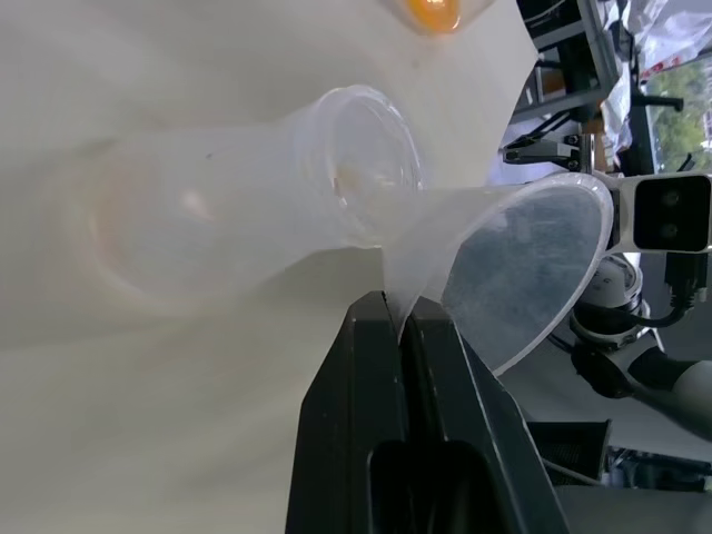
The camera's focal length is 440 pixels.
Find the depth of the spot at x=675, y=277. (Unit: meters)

The spot at x=675, y=277 is at a depth of 0.243 meters.

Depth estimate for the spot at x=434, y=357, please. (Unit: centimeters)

In camera coordinates, the spot at x=434, y=357 has a depth of 6.7 centimeters.

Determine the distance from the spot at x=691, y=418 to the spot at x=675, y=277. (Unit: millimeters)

Going straight from the spot at x=691, y=418 to the spot at x=675, y=277 covers 206 millimeters.

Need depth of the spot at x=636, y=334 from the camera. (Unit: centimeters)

In this image, the depth of the spot at x=636, y=334 is roughly 41.2 centimeters.

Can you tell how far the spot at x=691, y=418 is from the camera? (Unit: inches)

In camera coordinates, the spot at x=691, y=418 has a depth of 14.5 inches.

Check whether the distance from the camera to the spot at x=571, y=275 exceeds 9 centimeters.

Yes.

